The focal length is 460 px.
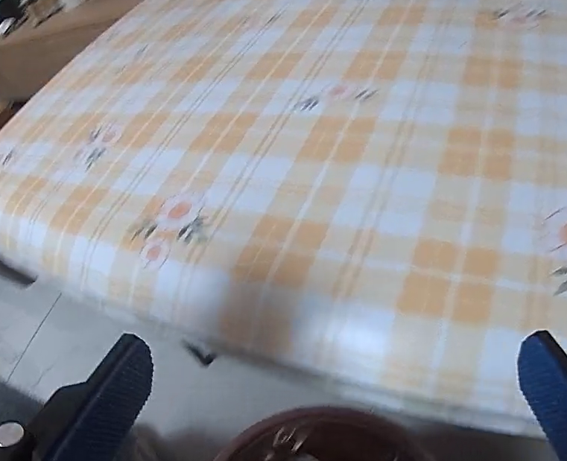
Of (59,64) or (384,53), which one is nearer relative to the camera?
(384,53)

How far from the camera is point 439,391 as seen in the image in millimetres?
213

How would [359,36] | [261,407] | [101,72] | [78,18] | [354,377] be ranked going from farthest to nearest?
1. [78,18]
2. [261,407]
3. [101,72]
4. [359,36]
5. [354,377]

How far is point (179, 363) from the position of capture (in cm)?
84.3

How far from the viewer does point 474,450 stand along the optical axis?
0.586 m

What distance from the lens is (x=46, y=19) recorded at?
47.67 inches

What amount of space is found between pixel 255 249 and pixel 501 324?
0.514 feet

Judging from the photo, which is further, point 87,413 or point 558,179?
point 558,179

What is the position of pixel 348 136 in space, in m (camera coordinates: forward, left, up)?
(0.339, -0.048, 0.071)

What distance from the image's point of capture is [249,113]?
39.8 centimetres

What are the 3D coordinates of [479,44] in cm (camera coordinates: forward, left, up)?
(37.4, -17.9, 17.4)

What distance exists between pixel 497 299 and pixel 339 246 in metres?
0.099

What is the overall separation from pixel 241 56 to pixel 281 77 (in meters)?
0.085

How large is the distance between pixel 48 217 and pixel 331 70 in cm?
30.1

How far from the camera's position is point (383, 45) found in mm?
415

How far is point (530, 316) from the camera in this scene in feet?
0.688

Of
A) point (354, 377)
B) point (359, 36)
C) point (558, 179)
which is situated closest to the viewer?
point (354, 377)

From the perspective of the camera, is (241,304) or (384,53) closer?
(241,304)

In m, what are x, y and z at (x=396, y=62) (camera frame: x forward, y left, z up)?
(0.388, -0.100, 0.153)

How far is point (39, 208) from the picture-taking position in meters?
0.410

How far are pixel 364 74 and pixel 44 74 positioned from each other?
1.270 m

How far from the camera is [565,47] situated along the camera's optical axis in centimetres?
33.9

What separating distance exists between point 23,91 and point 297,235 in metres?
1.562
